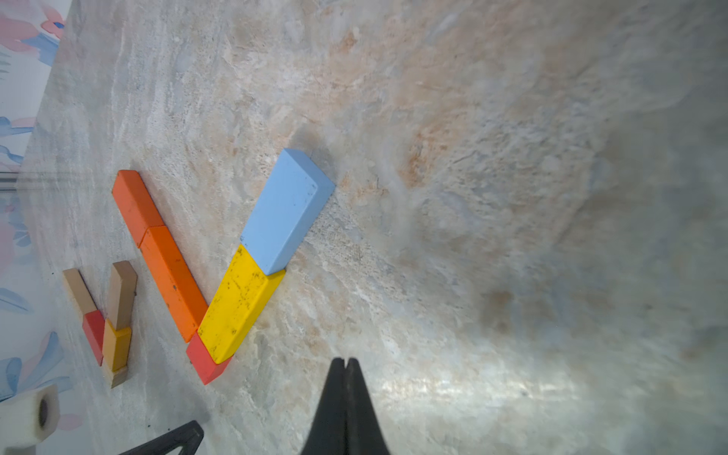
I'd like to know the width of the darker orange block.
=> 0.031 metres.
